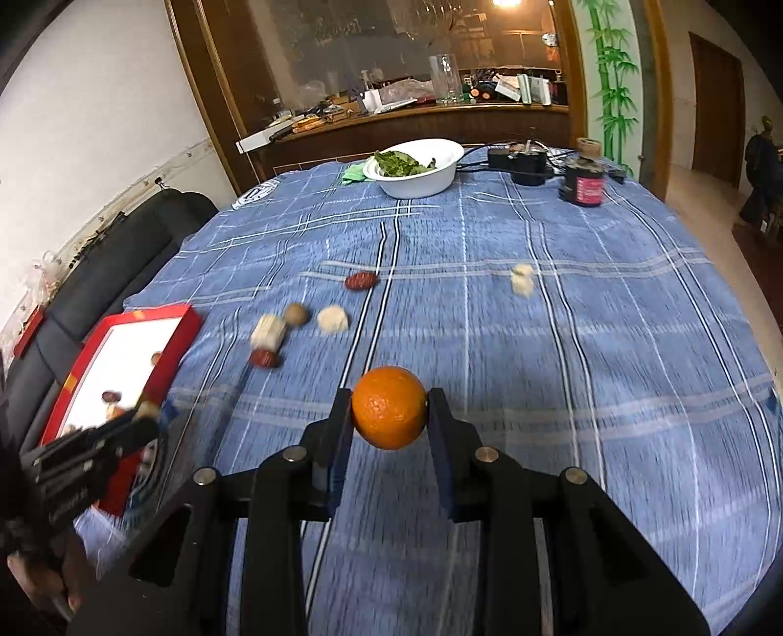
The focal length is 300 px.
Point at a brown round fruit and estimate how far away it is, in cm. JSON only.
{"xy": [360, 281], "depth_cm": 25.9}
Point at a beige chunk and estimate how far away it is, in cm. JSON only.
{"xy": [333, 319], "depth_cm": 23.1}
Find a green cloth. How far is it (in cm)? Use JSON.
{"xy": [352, 175], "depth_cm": 47.8}
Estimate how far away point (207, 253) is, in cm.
43.9
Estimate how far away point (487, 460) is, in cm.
7.3
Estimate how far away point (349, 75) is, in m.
0.767
